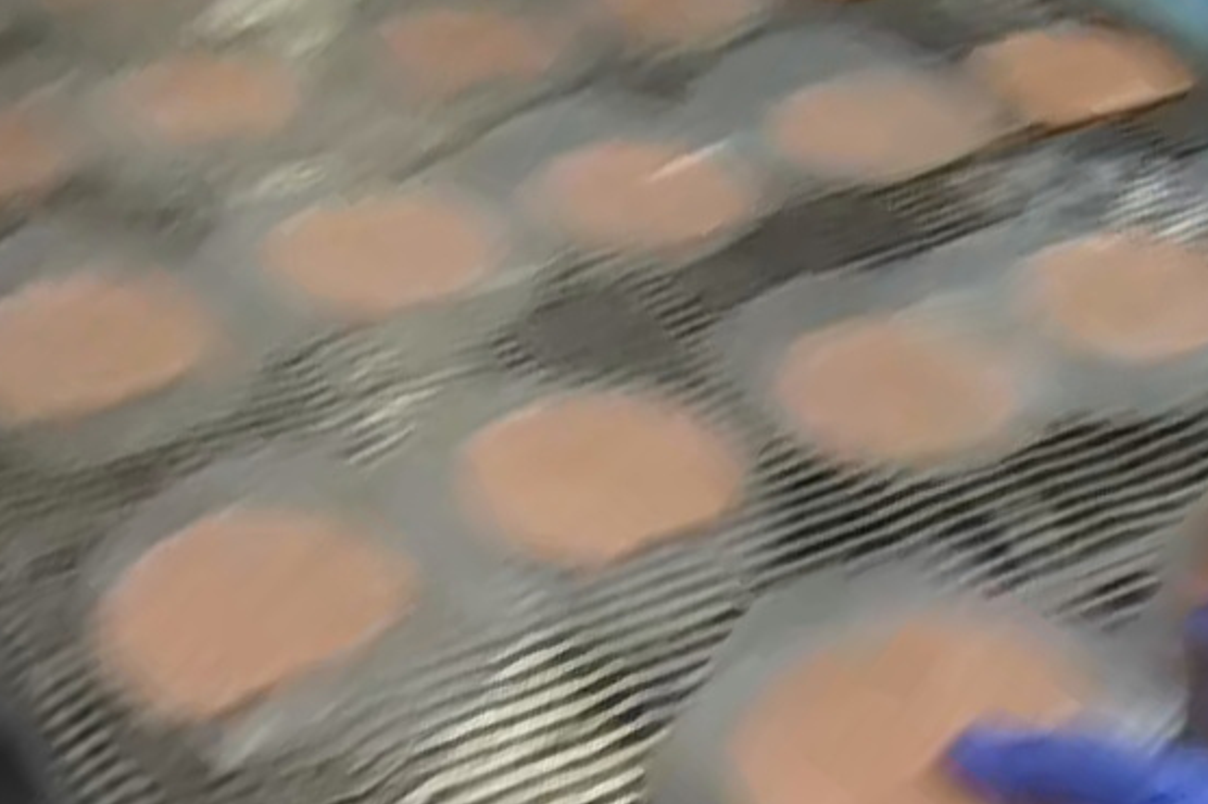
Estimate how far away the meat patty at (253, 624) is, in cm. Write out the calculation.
Edge pixels: (115, 678), (399, 551)
True size ~ 9.1 cm
Apparent size = sqrt((399 - 115)**2 + (678 - 551)**2) = 311 px
Focal length ~ 1740 px
Depth = focal length * true size / apparent size = 1740 * 9.1 / 311 = 50.9 cm
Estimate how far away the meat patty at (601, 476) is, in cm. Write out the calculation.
Edge pixels: (476, 519), (718, 423)
True size ~ 8.4 cm
Apparent size = sqrt((718 - 476)**2 + (519 - 423)**2) = 260 px
Depth = focal length * true size / apparent size = 1740 * 8.4 / 260 = 56.2 cm
